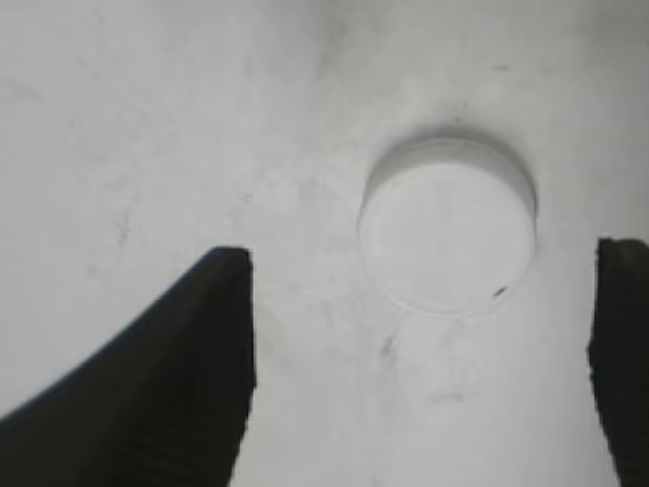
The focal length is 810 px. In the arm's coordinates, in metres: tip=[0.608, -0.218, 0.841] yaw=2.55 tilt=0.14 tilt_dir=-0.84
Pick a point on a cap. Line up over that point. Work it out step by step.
Cap: pixel (447, 224)
Where the gripper would land: (453, 164)
Offset right in the image ≈ -0.001 m
Offset up in the image ≈ -0.013 m
Image right, in the arm's axes = (cos(yaw), sin(yaw)) = (cos(2.55), sin(2.55)) = (-0.830, 0.558)
Image up, in the arm's axes = (-sin(yaw), cos(yaw)) = (-0.558, -0.830)
Move = offset right × image right + offset up × image up = -0.001 × (-0.830, 0.558) + (-0.013) × (-0.558, -0.830) = (0.008, 0.010) m
Target = tip + move = (0.608, -0.218) + (0.008, 0.010) = (0.616, -0.208) m
Distance to move = √(0.008² + 0.010²) = 0.013 m
Already lined up (within 0.02 m)? 0.013 < 0.02, so yes
